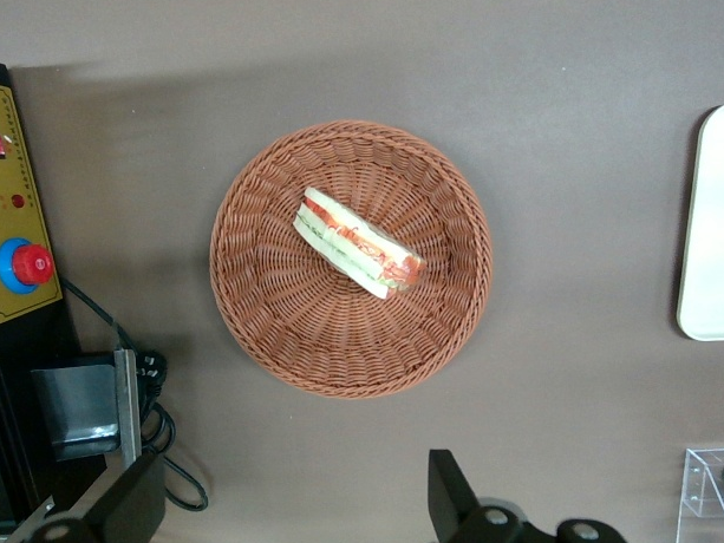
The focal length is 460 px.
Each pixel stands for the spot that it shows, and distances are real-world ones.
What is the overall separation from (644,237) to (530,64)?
0.232 metres

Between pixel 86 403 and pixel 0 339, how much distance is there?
114mm

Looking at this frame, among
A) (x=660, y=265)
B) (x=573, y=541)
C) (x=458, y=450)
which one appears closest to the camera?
(x=573, y=541)

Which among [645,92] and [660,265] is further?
[660,265]

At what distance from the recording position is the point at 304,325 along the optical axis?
530 mm

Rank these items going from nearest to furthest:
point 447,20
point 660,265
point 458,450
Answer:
1. point 447,20
2. point 660,265
3. point 458,450

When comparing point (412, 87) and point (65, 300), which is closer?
point (412, 87)

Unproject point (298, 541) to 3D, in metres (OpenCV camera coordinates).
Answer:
(-0.086, 0.366, 0.609)

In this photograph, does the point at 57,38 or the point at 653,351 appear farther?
the point at 653,351

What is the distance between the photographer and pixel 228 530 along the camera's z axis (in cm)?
60.8

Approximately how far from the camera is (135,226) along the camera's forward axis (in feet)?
1.722

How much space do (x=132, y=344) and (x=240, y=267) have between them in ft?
0.595

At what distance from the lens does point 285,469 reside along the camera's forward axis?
23.10 inches

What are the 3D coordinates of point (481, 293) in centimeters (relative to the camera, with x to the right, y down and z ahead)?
(12.4, 2.3, 47.7)

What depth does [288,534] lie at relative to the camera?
60.7cm

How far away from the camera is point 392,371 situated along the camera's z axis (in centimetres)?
51.0

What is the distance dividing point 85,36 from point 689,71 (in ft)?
2.085

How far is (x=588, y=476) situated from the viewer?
1.912ft

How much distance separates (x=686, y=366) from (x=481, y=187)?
33.7cm

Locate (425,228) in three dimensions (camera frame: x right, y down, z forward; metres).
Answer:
(0.070, -0.047, 0.505)

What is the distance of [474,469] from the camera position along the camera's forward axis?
58.3 cm

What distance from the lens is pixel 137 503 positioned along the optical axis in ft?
0.396

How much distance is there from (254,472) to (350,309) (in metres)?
0.260
